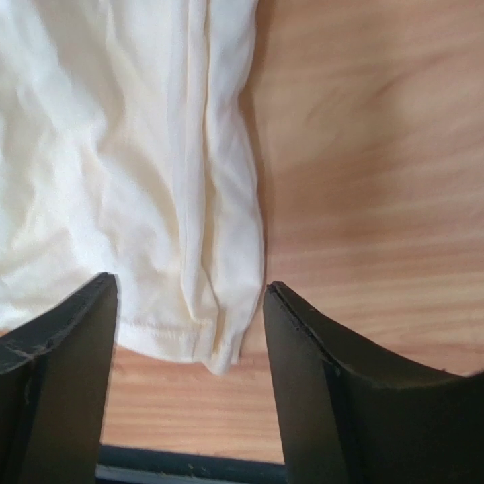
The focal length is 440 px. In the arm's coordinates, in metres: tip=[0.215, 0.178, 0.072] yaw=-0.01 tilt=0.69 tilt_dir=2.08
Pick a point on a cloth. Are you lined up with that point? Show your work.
Cloth: pixel (103, 182)
Where the gripper would land if it went straight down: (244, 240)
Error right in the image ≈ -0.074 m
Error up in the image ≈ 0.024 m
Image right, in the arm's axes = (cos(yaw), sin(yaw)) = (cos(-0.01), sin(-0.01)) = (1.000, -0.010)
Image up, in the arm's axes = (-sin(yaw), cos(yaw)) = (0.010, 1.000)
Move = error right × image right + error up × image up = -0.074 × (1.000, -0.010) + 0.024 × (0.010, 1.000) = (-0.074, 0.025) m
Target = tip + move = (0.215, 0.178) + (-0.074, 0.025) = (0.141, 0.203) m
Length of the move = √((-0.074)² + 0.025²) = 0.078 m
Lined up (within 0.02 m)? 0.078 ≥ 0.02, so no
